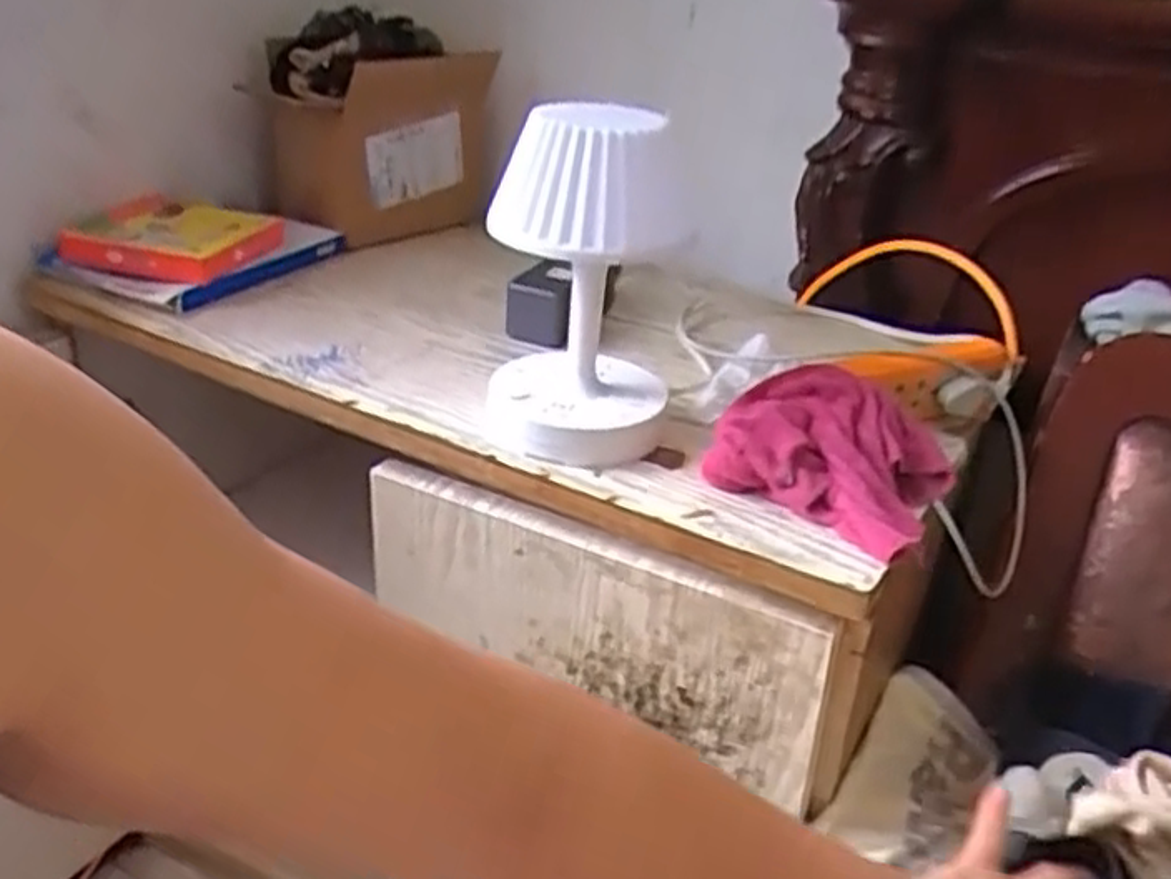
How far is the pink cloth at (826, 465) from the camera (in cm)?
69.5
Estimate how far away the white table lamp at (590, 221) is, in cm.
70.1
